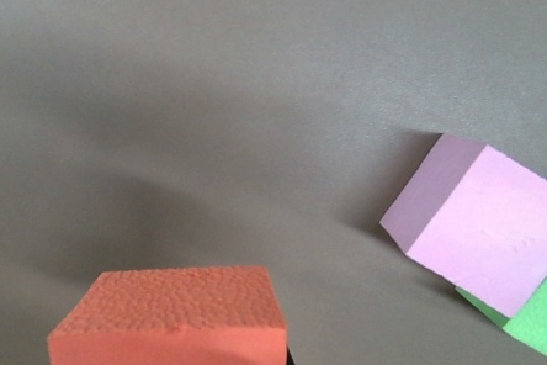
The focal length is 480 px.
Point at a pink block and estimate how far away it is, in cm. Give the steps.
Pixel: (473, 217)
Endpoints: (451, 280), (520, 165)
Size in pixels = √((520 − 451)² + (280 − 165)²) = 134 px
Actual size ≈ 6.0 cm
Depth = focal length × actual size / size in pixels = 480 × 6.0 / 134 = 21.5 cm
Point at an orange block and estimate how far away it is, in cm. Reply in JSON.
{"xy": [169, 356], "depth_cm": 11.4}
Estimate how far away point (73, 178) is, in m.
0.30
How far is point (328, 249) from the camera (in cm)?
28.6
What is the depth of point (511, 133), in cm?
26.3
